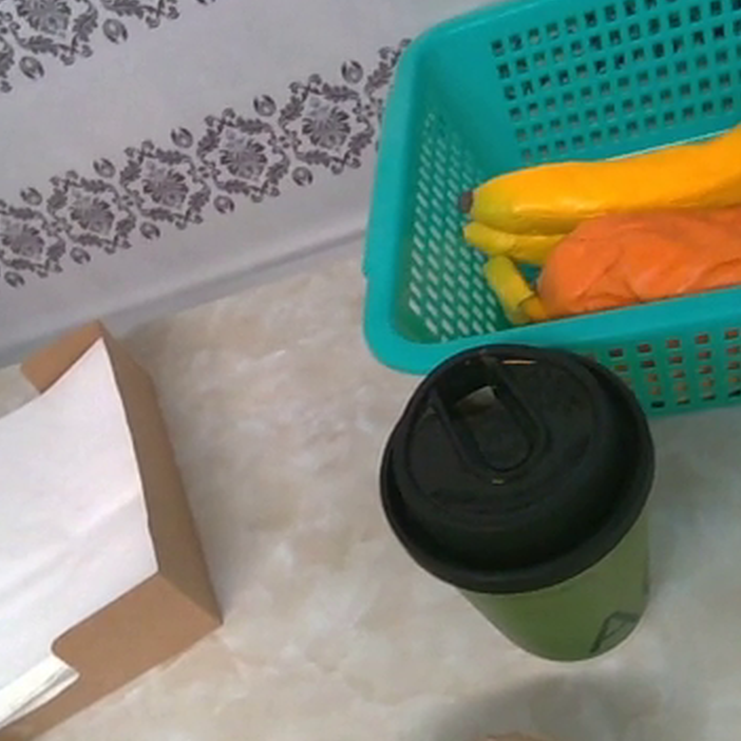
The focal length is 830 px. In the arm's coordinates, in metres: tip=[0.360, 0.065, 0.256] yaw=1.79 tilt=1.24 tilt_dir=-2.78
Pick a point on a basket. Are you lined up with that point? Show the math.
Basket: at (404, 218)
Where the gripper would land if lowered straight down: below the image
Gap right in the image ≈ -0.034 m
Gap up in the image ≈ 0.279 m
Image right, in the arm's axes = (cos(yaw), sin(yaw)) = (cos(1.79), sin(1.79)) = (-0.217, 0.976)
Image up, in the arm's axes = (-sin(yaw), cos(yaw)) = (-0.976, -0.217)
Move = gap right · image right + gap up · image up = -0.034 · (-0.217, 0.976) + 0.279 · (-0.976, -0.217) = (-0.265, -0.094) m
New position = tip + move = (0.360, 0.065) + (-0.265, -0.094) = (0.095, -0.029) m
Length of the move = √((-0.265)² + (-0.094)²) = 0.281 m
Lined up (within 0.02 m)? 0.281 ≥ 0.02, so no
